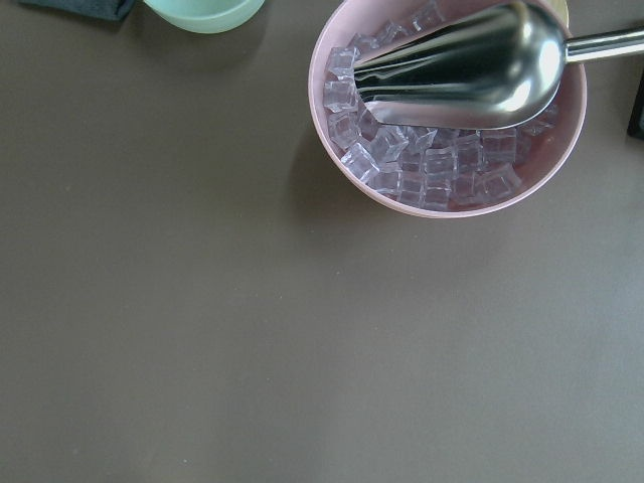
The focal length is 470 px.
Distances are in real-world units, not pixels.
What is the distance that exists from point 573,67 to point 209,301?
0.339 meters

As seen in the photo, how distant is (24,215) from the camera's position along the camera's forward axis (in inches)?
16.87

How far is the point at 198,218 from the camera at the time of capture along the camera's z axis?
0.422 meters

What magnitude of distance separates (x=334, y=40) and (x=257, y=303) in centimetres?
22.6

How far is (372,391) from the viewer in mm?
391

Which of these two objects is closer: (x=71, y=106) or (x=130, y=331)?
(x=130, y=331)

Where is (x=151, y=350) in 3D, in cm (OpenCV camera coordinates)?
(-14.9, 9.6, 40.4)

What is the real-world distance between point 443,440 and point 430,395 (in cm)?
3.6

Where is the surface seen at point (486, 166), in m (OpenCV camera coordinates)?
(0.125, -0.056, 0.357)

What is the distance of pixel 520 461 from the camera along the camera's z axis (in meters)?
0.378

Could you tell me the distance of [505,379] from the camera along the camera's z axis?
1.276ft

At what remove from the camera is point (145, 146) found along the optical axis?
43.6 cm

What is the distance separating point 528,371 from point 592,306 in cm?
7.9

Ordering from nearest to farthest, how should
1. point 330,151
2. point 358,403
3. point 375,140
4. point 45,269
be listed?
point 330,151 → point 375,140 → point 358,403 → point 45,269

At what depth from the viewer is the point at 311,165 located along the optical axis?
42.7 centimetres

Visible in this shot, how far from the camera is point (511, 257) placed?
0.406m

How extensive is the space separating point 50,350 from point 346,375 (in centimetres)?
25.9

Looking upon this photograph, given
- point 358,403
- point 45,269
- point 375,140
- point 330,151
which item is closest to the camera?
point 330,151

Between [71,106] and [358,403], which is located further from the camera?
[71,106]

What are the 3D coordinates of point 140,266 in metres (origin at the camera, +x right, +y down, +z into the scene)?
(-0.164, 0.023, 0.417)

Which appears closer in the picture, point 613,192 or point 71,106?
point 613,192

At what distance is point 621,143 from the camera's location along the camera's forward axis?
420mm

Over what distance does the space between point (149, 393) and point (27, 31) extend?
1.231 feet
